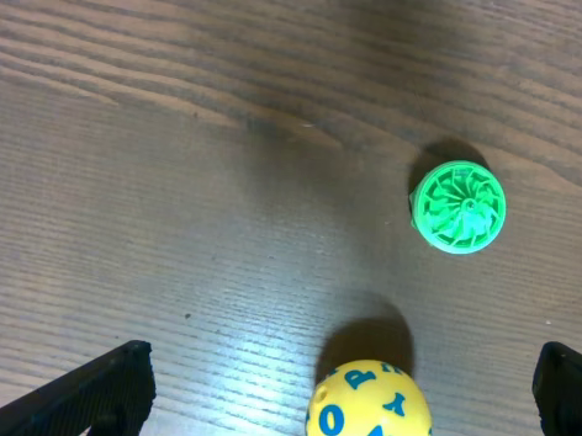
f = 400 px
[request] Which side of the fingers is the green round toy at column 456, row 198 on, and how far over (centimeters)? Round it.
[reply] 7 cm to the right
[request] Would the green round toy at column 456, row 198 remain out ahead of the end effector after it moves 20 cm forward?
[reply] nope
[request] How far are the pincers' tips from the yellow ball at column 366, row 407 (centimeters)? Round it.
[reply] ~11 cm
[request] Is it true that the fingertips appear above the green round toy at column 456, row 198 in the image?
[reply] nope
